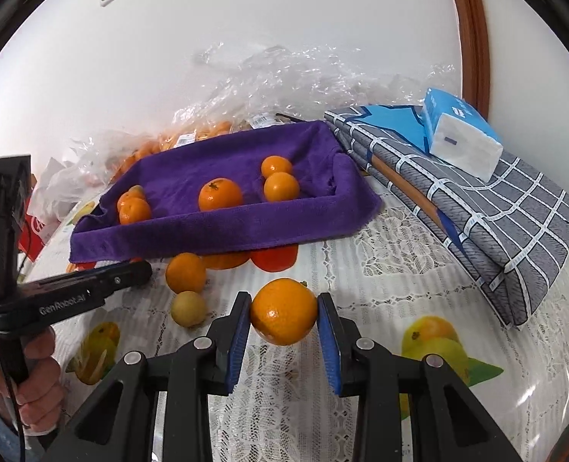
Operator: Between the desk located at (386, 269) and the orange located at (284, 311), how far is it? Reply in plain English.
Robot: Around 9.3 centimeters, point to point.
Operator: Now find how far the purple towel tray located at (218, 227) is from the spot at pixel (475, 210). Reply in plain English.
Robot: approx 19.6 centimeters
Operator: Of the orange located at (284, 311) and the spot at pixel (475, 210), which lies nearer to the camera? Reply in plain English.
Robot: I'd say the orange located at (284, 311).
